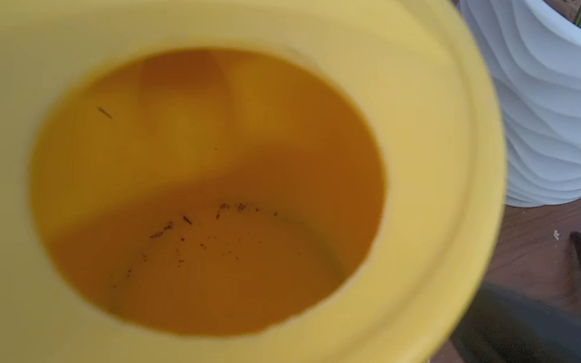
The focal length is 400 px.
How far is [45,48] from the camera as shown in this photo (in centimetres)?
6.5

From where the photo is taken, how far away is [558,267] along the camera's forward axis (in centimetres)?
35.1

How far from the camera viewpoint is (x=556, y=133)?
0.27 metres

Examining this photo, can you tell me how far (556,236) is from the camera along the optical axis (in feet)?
1.21

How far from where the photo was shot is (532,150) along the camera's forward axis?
289 mm

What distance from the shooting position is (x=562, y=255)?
0.36 m

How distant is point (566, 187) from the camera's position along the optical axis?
1.001ft

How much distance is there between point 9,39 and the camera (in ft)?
0.21

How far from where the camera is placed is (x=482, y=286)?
0.225ft
